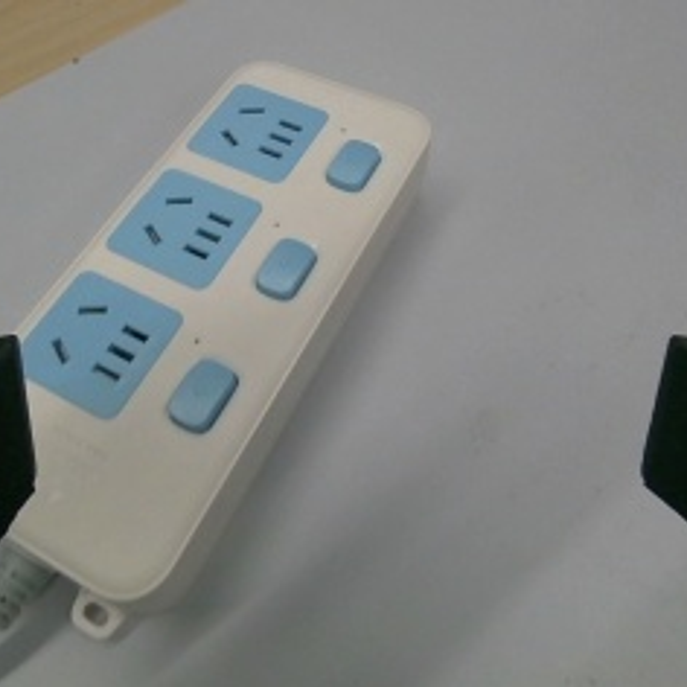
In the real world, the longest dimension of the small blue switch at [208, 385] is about 2 centimetres.
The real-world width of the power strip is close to 7 centimetres.
